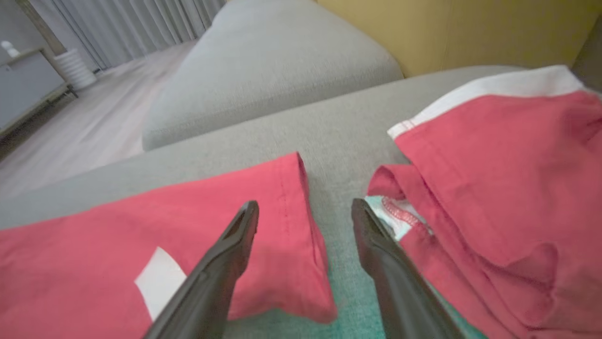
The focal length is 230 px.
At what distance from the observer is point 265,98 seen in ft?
1.392

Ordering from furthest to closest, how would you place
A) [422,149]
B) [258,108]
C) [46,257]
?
[258,108]
[46,257]
[422,149]

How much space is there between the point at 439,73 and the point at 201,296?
384mm

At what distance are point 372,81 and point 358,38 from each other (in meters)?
0.152

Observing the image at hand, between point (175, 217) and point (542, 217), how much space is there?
0.657 feet

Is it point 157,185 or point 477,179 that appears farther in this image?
point 157,185

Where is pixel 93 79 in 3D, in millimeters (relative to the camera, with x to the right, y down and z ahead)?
(-2347, -1228, 2514)

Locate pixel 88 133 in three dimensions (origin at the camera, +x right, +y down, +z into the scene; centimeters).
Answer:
(-138.8, -35.7, 146.4)

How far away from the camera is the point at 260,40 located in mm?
575

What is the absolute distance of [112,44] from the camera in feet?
9.316

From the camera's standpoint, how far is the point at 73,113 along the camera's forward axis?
188.9 centimetres

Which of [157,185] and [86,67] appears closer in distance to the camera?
[157,185]

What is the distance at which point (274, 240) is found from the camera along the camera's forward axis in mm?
131

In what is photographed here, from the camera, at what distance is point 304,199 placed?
14.5 cm

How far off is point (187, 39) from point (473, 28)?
355.2cm

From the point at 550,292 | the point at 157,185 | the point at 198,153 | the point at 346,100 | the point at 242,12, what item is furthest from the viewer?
the point at 242,12

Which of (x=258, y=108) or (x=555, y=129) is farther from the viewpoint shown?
(x=258, y=108)

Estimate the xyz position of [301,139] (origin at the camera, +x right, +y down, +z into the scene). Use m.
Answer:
(0.000, -0.049, 0.230)

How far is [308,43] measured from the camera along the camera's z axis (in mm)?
505

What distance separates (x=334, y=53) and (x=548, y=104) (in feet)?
1.306

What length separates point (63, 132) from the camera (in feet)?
5.288

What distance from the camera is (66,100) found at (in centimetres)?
225.7

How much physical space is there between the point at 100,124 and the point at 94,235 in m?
1.877
